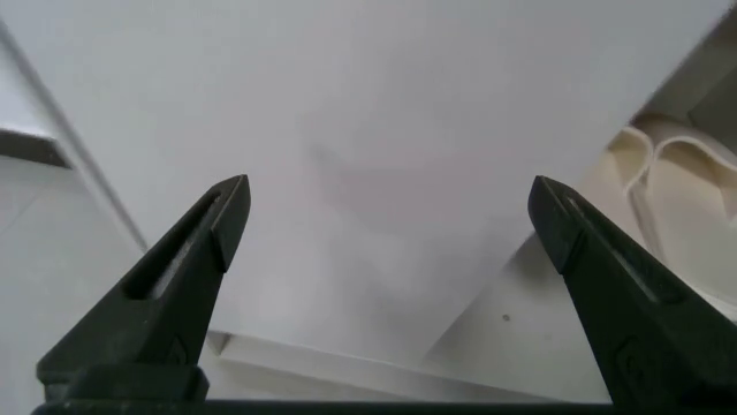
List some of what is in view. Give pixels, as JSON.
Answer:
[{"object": "dark baseboard strip", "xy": [21, 143]}, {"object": "white shelf", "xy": [518, 329]}, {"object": "flat white cabinet door", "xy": [381, 127]}]

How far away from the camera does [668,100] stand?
308 mm

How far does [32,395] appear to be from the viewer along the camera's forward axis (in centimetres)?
49.8
